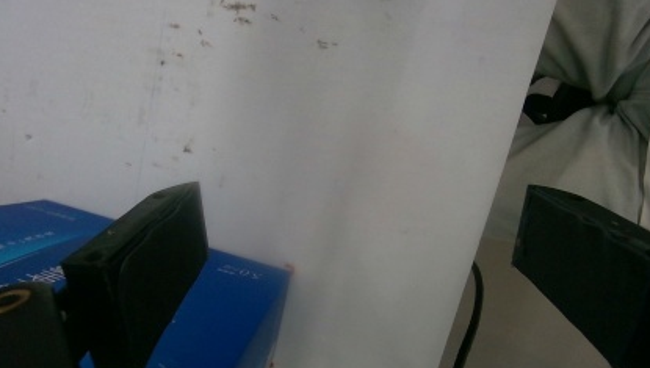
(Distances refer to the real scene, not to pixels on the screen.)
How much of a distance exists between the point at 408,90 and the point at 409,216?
0.332ft

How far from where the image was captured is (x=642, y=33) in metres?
0.356

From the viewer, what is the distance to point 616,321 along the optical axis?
2.54 inches

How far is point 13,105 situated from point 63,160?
0.219 feet

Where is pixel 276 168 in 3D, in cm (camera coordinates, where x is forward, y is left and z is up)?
(28.5, 4.1, 1.3)

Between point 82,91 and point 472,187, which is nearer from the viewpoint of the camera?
point 472,187

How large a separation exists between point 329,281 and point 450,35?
0.720ft

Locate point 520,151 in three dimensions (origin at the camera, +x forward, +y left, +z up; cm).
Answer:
(39.7, -23.0, 3.9)

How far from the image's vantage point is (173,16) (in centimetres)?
28.1

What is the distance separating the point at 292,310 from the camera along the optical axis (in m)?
0.299

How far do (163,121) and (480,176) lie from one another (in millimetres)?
267

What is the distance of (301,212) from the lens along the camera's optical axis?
0.943ft

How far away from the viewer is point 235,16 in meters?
0.275

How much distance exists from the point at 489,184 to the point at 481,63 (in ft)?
0.305

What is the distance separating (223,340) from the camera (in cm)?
18.8

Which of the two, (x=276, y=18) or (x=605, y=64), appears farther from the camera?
(x=605, y=64)

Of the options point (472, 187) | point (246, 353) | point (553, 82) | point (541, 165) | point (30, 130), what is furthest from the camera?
point (553, 82)

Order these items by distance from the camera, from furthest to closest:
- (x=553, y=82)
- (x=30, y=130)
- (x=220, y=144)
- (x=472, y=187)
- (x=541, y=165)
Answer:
(x=553, y=82)
(x=541, y=165)
(x=30, y=130)
(x=220, y=144)
(x=472, y=187)

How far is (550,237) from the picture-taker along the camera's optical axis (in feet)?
0.260

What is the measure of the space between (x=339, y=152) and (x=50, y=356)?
238 millimetres

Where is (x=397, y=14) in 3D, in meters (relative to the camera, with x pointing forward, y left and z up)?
(0.260, -0.055, 0.130)

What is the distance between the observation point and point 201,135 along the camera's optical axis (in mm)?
290

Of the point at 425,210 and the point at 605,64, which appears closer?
the point at 425,210
